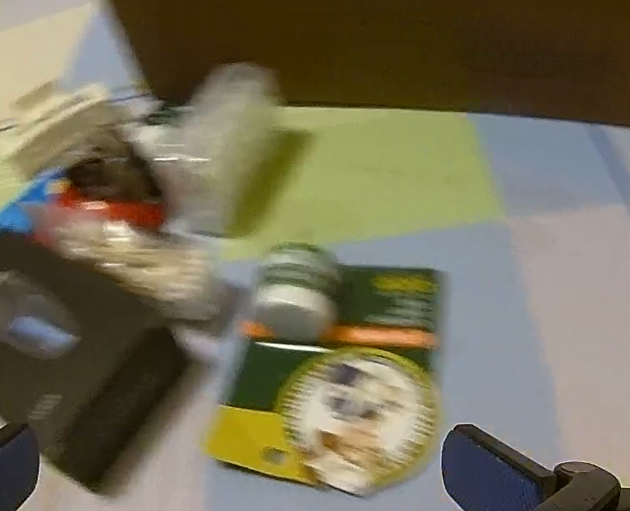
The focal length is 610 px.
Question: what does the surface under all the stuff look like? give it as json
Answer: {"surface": "flat with big patches of color", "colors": ["light blue", "green", "pale pink"]}

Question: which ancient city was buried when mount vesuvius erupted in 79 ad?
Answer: pompeii

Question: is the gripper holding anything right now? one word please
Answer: no

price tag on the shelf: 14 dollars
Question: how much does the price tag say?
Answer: 14 dollars

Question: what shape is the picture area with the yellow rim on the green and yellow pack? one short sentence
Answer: it's round.

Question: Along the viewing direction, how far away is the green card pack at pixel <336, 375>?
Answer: 26.7cm

